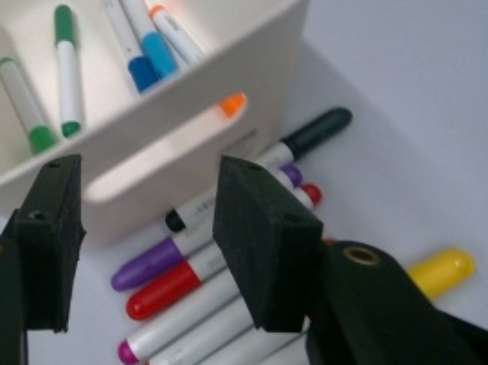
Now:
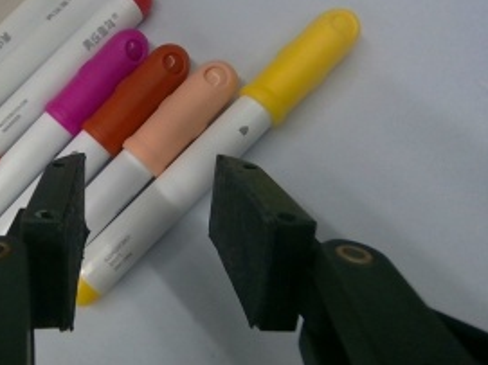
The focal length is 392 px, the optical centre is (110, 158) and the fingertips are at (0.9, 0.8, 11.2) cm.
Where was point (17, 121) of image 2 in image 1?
[218, 262]
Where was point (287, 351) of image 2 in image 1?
out of view
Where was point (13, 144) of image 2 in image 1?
[212, 277]
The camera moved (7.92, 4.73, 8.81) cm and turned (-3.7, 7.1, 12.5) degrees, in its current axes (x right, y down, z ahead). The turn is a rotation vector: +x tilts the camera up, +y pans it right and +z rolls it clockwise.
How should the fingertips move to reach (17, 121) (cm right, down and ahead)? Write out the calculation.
Match in image 1: (218, 262)
Lens distortion: small
Corrected for the turn = (218, 262) rotated by (3.7, -7.1, -12.5) degrees = (183, 213)
Parallax in x = 183 - 17 = 166 px
Pixels from centre = 183 - 110 = 73 px
Depth = (focal length * move right - pixels from centre * move ahead) / parallax = (392 * 7.92 - 73 * 8.81) / 166 = (3104.64 - 643.13) / 166 = 2461.51 / 166 = 14.8 cm
Right of the camera = (x - centre x) * depth / focal length = (17 - 110) * 14.8 / 392 = -3.5 cm
Down from the camera = (y - centre y) * depth / focal length = (121 - 158) * 14.8 / 392 = -1.4 cm
From the fingertips = (right, down, depth) - fingertips = (-3.5, -1.4, 14.8) - (0.9, 0.8, 11.2) = (-4.4, -2.2, 3.6) cm
Is that point where the fingertips would close? no
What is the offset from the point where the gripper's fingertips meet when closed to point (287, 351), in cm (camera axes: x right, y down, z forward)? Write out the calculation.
Match in image 1: out of view, so can't triangulate
Estimated depth ≈ 11.8 cm
Right of the camera = (x - centre x) * depth / focal length = (287 - 110) * 11.8 / 392 = 5.3 cm
Down from the camera = (y - centre y) * depth / focal length = (351 - 158) * 11.8 / 392 = 5.8 cm
From the fingertips = (right, down, depth) - fingertips = (5.3, 5.8, 11.8) - (0.9, 0.8, 11.2) = (4.4, 5.0, 0.6) cm
Is that point where the fingertips would close? no
